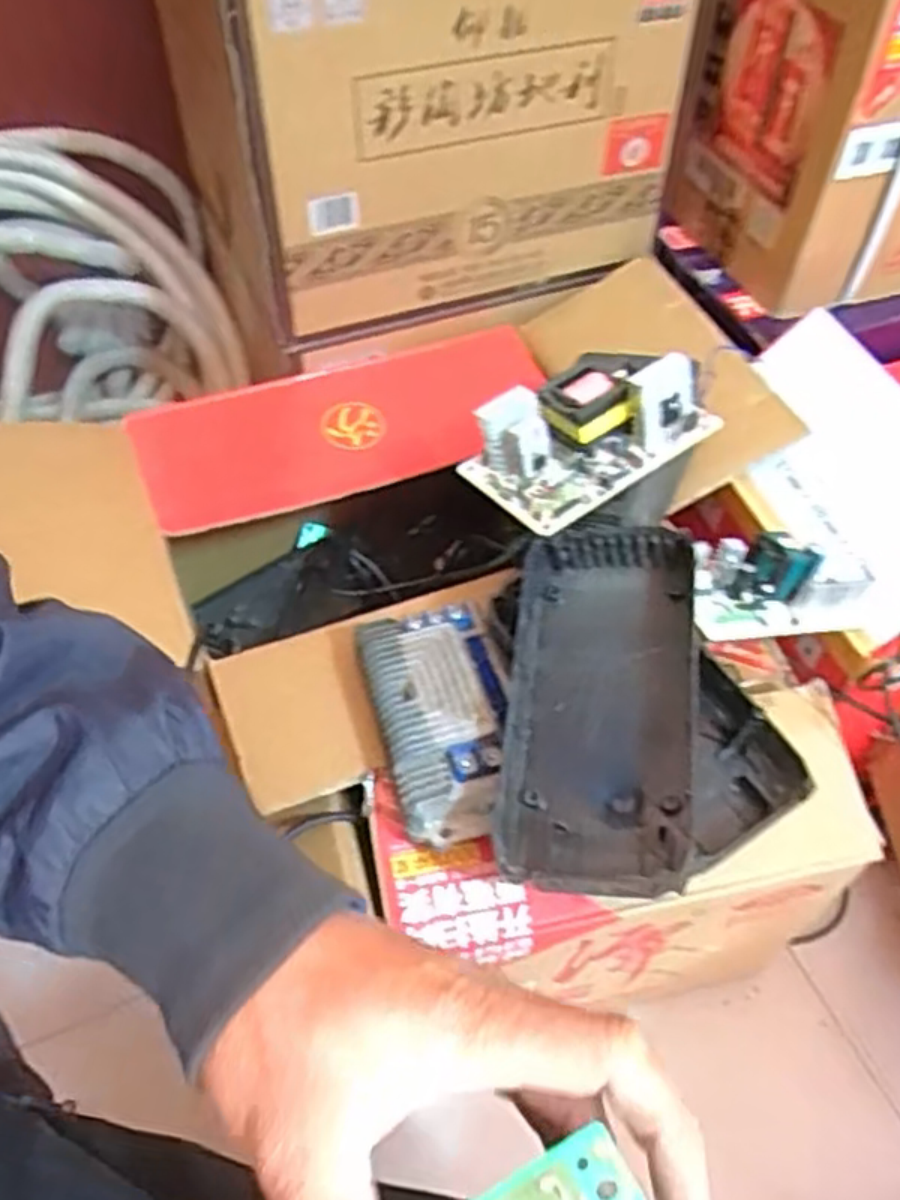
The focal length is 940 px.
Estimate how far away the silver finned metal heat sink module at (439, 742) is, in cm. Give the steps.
Edges: (411, 614), (474, 840)
Actual span ≈ 14.6 cm
Span in the image = √((474 − 411)² + (840 − 614)²) = 235 px
Distance = focal length × actual span / span in the image = 940 × 14.6 / 235 = 58.4 cm
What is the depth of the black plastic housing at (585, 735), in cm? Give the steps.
Edges: (606, 524), (589, 895)
Actual span ≈ 21.6 cm
Span in the image = √((606 − 589)² + (895 − 524)²) = 371 px
Distance = focal length × actual span / span in the image = 940 × 21.6 / 371 = 54.7 cm
